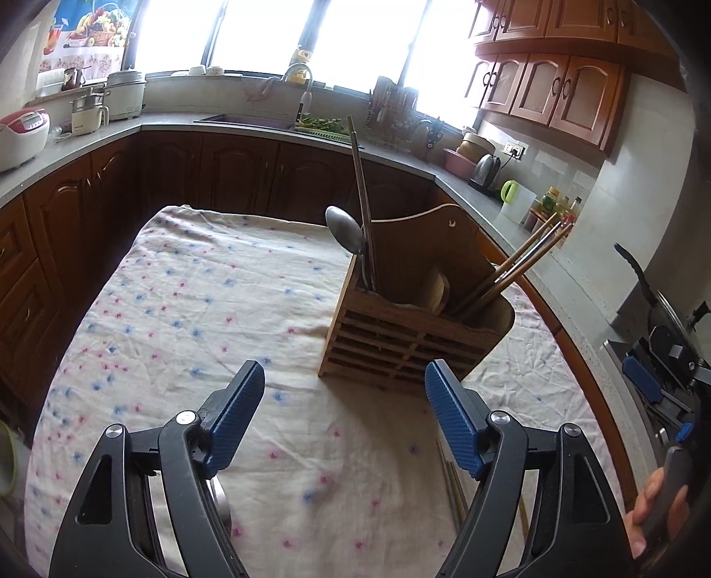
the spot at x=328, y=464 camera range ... 0.198 meters
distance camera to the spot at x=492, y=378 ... 0.325 meters
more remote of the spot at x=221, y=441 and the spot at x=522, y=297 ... the spot at x=522, y=297
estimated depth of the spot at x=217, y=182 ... 1.088 meters
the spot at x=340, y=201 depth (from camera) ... 1.213 meters
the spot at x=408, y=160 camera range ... 1.216 meters
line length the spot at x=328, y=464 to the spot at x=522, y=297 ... 0.557 meters
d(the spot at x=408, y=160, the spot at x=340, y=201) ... 0.405 meters
